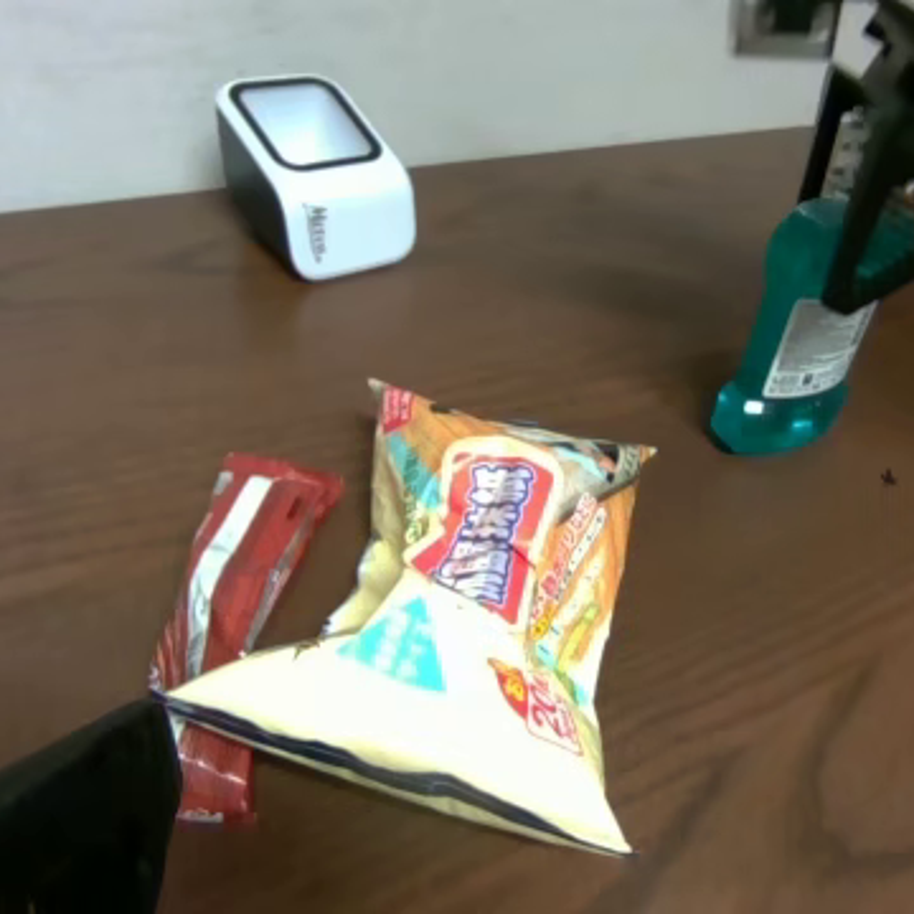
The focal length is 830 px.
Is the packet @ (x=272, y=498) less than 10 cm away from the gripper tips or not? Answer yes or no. no
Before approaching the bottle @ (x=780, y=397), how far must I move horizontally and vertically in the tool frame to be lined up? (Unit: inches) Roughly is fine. right: 4 in, down: 3 in
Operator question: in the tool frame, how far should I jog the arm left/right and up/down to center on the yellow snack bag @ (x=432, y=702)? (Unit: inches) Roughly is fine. left: 1 in, down: 4 in
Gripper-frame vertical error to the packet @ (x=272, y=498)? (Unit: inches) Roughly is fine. down: 4 in
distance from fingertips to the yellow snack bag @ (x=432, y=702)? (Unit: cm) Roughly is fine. 15 cm
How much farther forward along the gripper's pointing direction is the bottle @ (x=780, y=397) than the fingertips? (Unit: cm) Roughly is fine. 32 cm
